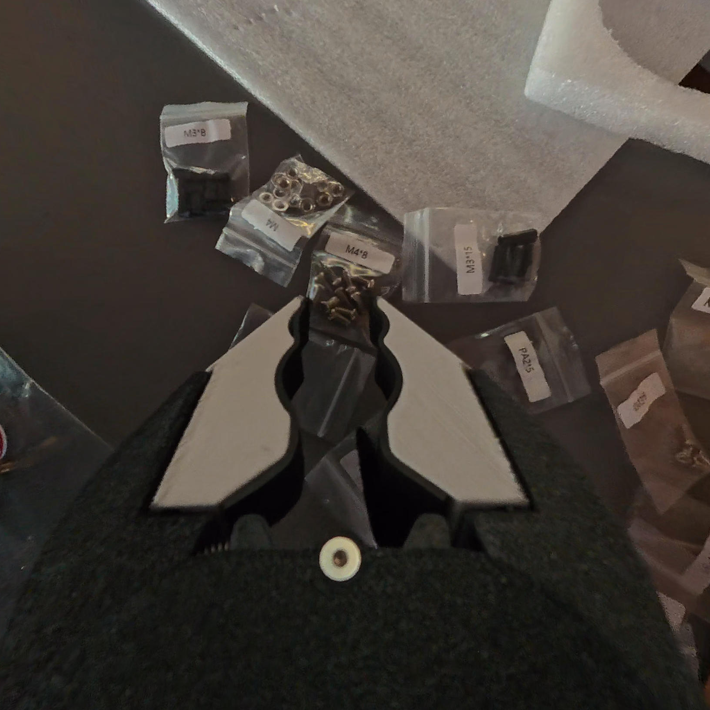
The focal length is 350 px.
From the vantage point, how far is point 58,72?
0.158 meters

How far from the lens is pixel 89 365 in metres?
0.147

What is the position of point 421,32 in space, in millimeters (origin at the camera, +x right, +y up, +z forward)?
(32, 157, 162)

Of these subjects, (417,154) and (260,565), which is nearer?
(260,565)

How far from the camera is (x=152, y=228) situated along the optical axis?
0.154 metres

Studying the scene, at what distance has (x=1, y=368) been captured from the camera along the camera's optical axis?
0.476 feet

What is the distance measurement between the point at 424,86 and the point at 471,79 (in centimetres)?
2.3

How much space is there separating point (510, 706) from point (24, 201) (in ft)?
0.755

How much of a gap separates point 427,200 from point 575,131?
3.07 inches

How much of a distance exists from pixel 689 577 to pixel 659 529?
0.78 inches

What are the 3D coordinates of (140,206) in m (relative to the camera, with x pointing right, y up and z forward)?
(-0.099, 0.069, 0.154)

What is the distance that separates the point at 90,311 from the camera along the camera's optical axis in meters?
0.149

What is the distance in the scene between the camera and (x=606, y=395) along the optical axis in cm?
15.5

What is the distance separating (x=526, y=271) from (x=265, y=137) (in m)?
0.134

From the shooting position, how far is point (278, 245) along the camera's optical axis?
0.151 metres

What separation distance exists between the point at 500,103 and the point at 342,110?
75 millimetres

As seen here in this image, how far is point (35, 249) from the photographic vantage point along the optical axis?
0.150 m

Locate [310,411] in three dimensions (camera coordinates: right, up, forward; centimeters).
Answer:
(-1.9, -2.3, 14.9)

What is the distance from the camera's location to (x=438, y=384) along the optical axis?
0.091 m

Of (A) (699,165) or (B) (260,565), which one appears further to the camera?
(A) (699,165)
